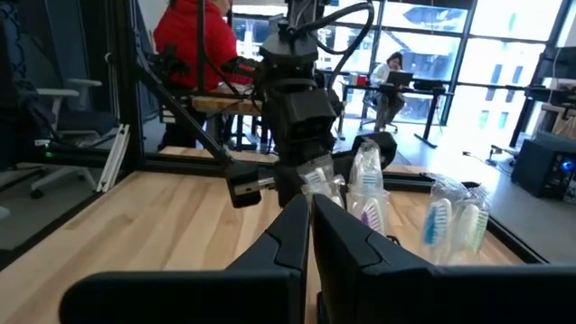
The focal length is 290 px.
I want to know how far the spot at pixel (505, 101) is from the camera.
Answer:
about 4.31 m
I want to know how far the spot at pixel (368, 50) is from the camera.
Answer:
about 4.33 m
I want to know how far the spot at pixel (561, 142) is from the camera.
Answer:
about 2.70 m
I want to know how far the spot at pixel (420, 36) is from the camera.
Answer:
about 4.21 m
I want to know how far the spot at pixel (480, 56) is from the camera.
Answer:
about 4.24 m
